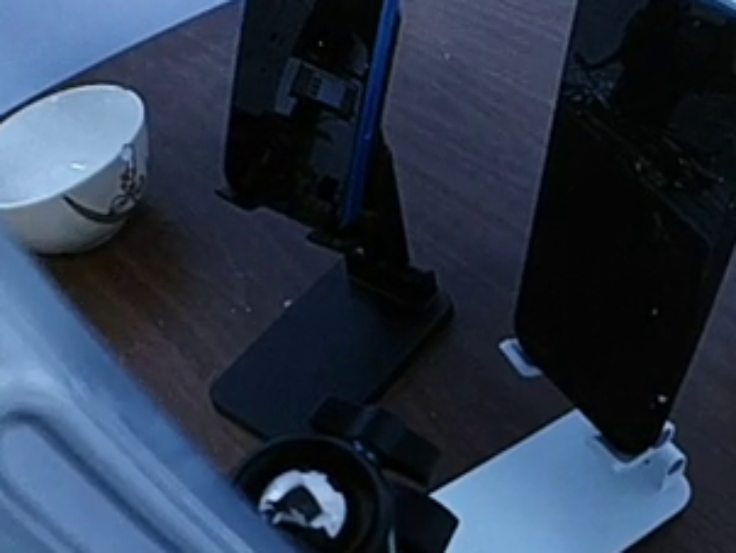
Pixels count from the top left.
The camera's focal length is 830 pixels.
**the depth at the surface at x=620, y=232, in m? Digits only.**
0.229

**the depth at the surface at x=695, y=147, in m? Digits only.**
0.196

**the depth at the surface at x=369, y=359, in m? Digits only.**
0.391

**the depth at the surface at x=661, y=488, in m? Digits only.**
0.316

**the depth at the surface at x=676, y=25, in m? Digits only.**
0.191

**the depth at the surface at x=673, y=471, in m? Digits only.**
0.320

